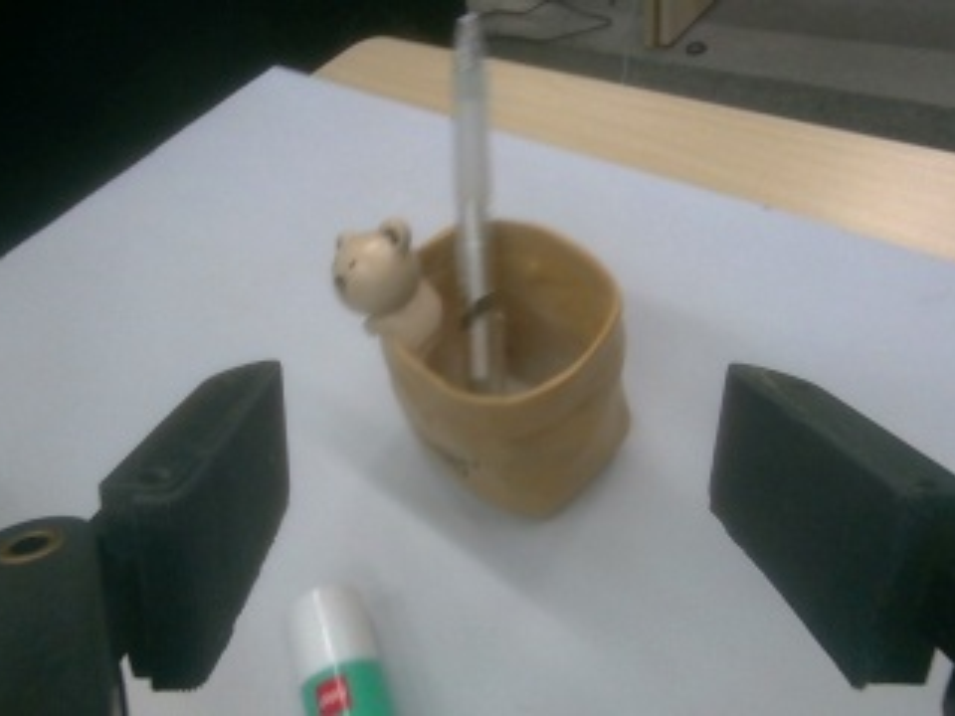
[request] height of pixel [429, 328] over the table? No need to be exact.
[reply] Its height is 8 cm.
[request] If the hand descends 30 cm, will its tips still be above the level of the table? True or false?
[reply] False
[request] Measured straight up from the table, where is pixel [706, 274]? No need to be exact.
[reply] Its height is 0 cm.
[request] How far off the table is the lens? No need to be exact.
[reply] The camera is at 22 cm.
